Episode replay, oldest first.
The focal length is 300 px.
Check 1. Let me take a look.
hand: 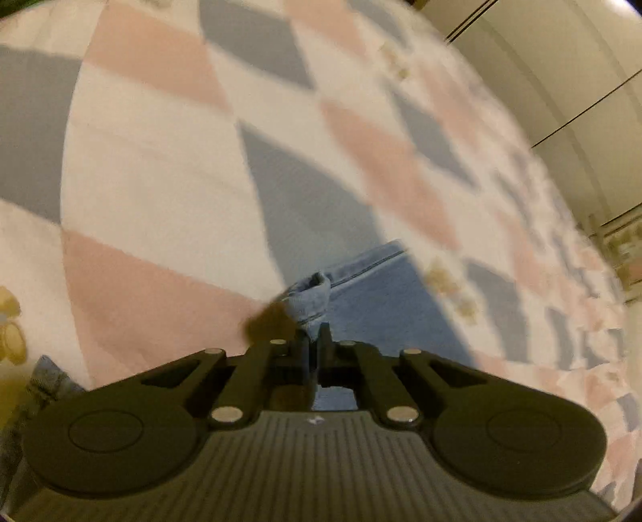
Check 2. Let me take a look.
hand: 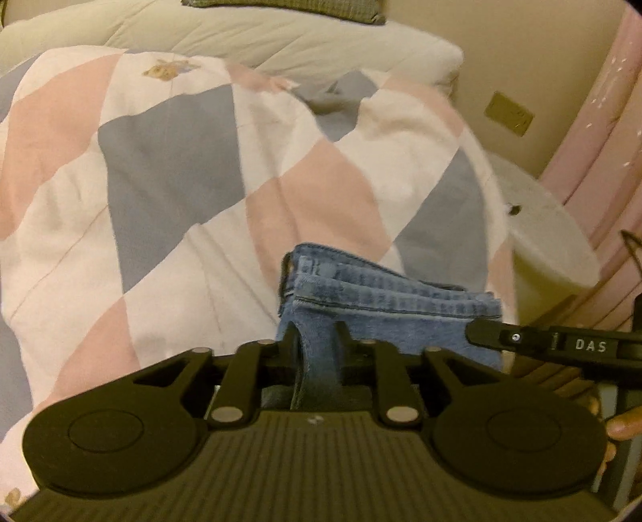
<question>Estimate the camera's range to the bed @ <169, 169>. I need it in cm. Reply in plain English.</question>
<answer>Depth: 19.5 centimeters.</answer>
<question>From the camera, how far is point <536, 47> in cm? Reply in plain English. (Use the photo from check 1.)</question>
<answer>109.3 centimeters from the camera.</answer>
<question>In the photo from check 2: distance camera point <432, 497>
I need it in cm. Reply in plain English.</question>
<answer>3.7 centimeters from the camera.</answer>
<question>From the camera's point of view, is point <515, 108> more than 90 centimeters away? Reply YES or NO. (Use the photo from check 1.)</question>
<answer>YES</answer>
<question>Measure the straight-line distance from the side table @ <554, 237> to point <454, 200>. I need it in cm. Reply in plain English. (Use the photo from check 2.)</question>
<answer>Around 51.1 centimeters, point to point.</answer>
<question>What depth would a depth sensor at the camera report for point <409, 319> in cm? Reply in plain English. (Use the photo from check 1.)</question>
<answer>20.4 centimeters from the camera.</answer>
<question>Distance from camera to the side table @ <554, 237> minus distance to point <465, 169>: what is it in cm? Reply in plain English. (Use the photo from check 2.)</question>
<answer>The side table @ <554, 237> sits 27.8 centimeters further back.</answer>
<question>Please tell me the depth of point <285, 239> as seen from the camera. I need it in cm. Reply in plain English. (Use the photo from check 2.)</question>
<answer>It's 22.6 centimeters away.</answer>
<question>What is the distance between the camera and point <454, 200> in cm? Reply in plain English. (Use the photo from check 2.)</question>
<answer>Depth: 24.7 centimeters.</answer>
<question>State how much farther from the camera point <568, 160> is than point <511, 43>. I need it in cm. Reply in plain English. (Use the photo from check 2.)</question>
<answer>That's about 12.7 centimeters.</answer>
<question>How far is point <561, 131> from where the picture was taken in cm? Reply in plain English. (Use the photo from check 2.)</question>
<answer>Close to 69.0 centimeters.</answer>
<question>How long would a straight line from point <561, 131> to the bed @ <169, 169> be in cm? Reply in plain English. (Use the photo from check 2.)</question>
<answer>109.7 centimeters or so.</answer>
